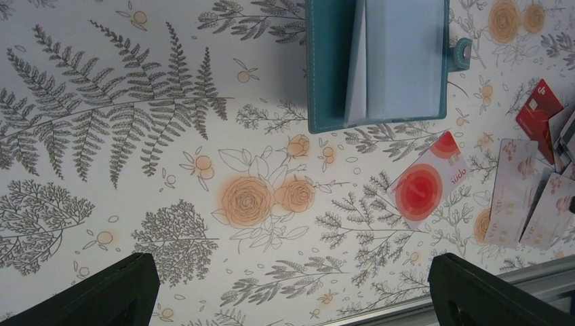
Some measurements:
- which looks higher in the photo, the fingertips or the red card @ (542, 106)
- the red card @ (542, 106)
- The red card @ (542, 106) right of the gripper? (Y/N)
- Y
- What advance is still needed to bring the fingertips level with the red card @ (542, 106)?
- about 0.234 m
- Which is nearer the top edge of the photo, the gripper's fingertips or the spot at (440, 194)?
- the spot at (440, 194)
